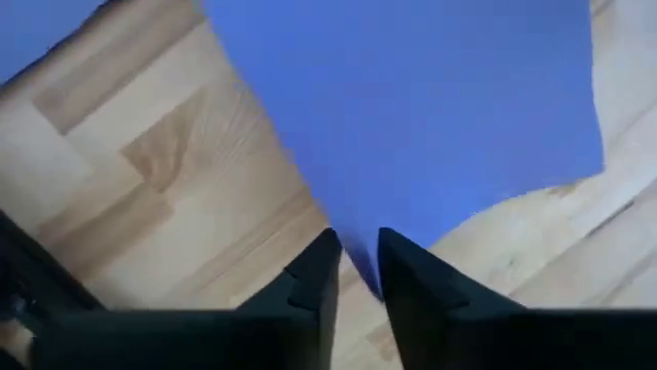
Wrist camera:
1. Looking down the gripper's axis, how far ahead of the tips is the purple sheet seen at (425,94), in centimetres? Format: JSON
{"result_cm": 10.6}
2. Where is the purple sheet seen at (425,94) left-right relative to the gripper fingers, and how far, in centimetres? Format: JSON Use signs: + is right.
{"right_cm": 4.5}
